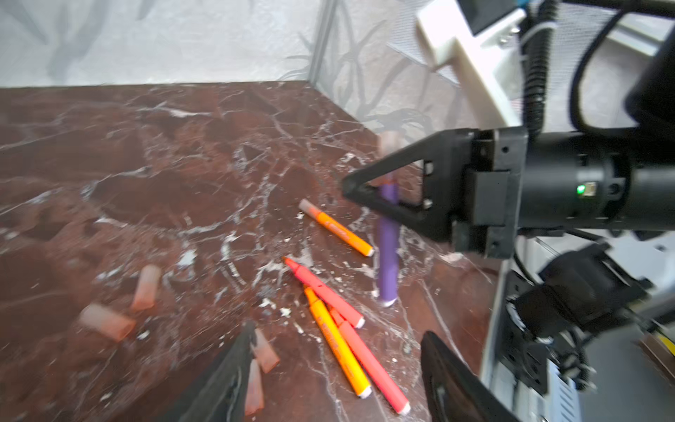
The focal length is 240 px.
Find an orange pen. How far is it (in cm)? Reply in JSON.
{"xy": [317, 214], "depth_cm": 37.2}
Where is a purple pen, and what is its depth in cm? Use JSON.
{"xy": [387, 226], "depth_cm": 18.9}
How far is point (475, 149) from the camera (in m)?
0.139
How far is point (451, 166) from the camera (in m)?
0.144
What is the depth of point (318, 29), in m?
0.734
